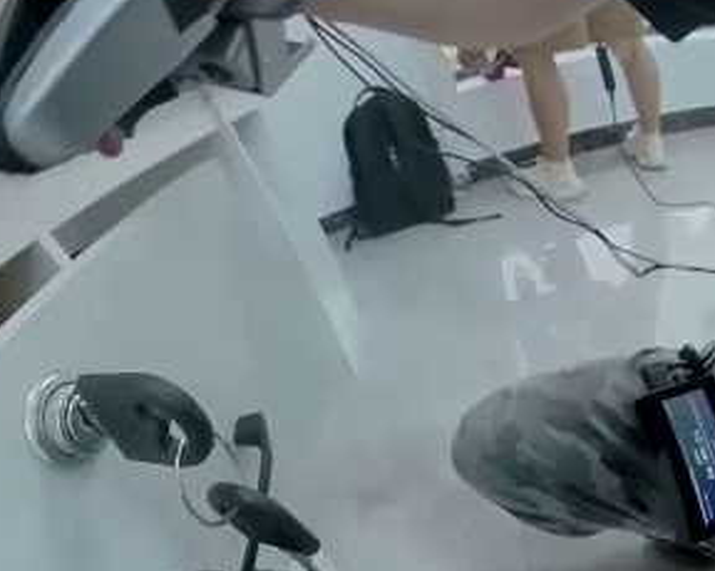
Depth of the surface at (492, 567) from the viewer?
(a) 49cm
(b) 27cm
(a) 49cm
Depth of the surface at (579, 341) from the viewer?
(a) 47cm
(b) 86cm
(b) 86cm
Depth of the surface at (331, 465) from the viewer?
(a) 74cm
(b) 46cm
(a) 74cm
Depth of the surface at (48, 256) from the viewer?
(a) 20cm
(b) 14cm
(a) 20cm
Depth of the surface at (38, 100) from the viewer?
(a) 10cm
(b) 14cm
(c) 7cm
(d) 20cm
(c) 7cm
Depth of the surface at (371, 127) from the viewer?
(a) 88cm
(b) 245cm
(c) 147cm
(c) 147cm
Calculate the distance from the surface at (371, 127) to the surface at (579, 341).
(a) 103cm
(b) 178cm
(a) 103cm
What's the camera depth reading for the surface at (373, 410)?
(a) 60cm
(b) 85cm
(b) 85cm
